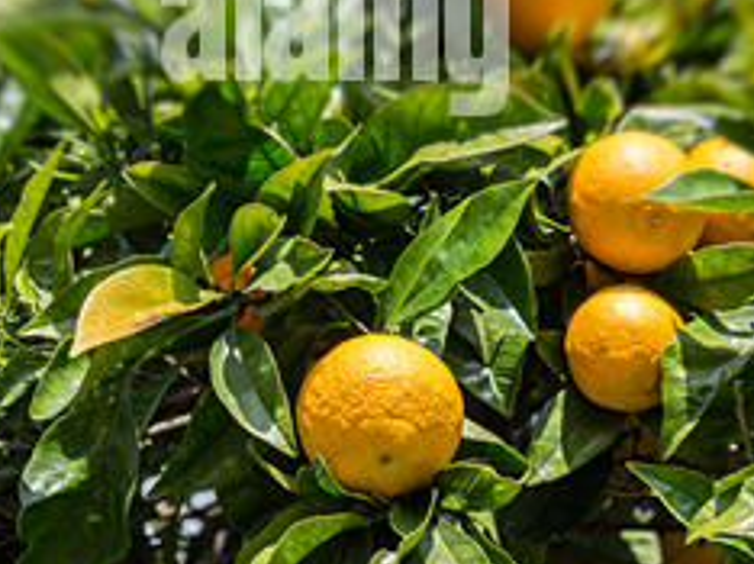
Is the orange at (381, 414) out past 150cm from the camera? no
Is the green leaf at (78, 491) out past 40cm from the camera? yes
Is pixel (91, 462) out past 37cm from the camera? yes
